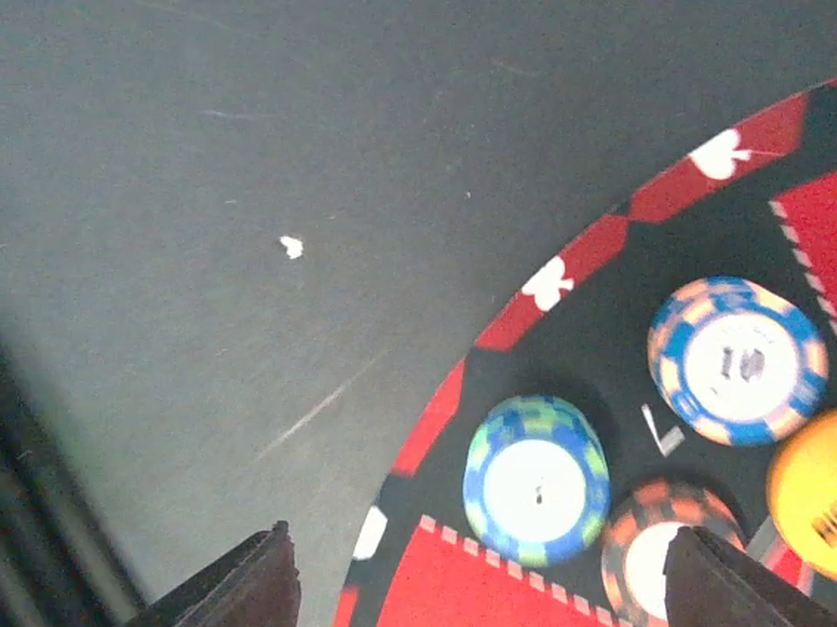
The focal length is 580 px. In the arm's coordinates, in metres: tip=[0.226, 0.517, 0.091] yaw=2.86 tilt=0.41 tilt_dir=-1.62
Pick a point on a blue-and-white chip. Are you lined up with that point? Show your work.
Blue-and-white chip: pixel (537, 491)
Spot straight below the gripper: (502, 468)
Gap right in the image: about 0.009 m
Gap up in the image: about -0.007 m
Image right, in the arm's axes = (cos(yaw), sin(yaw)) = (cos(2.86), sin(2.86)) = (-0.961, 0.278)
Image up, in the arm's axes = (-sin(yaw), cos(yaw)) = (-0.278, -0.961)
Move = gap right * image right + gap up * image up = 0.009 * (-0.961, 0.278) + (-0.007) * (-0.278, -0.961) = (-0.007, 0.009) m
New position = tip + move = (0.226, 0.517) + (-0.007, 0.009) = (0.219, 0.526) m
Length of the move = sqrt((-0.007)^2 + 0.009^2) = 0.011 m
Lined up (within 0.02 m)? 0.011 < 0.02, so yes
